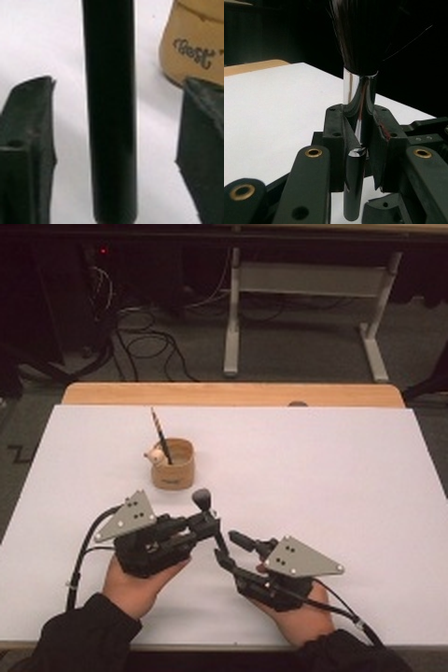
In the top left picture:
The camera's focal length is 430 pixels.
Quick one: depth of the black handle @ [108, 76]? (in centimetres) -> roughly 9.7 cm
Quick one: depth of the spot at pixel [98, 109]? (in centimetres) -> roughly 10.0 cm
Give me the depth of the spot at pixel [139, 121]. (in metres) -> roughly 0.269 m
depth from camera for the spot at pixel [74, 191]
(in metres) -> roughly 0.215 m
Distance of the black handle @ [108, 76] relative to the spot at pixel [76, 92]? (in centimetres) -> roughly 20.0 cm
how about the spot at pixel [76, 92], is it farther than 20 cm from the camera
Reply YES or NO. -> YES
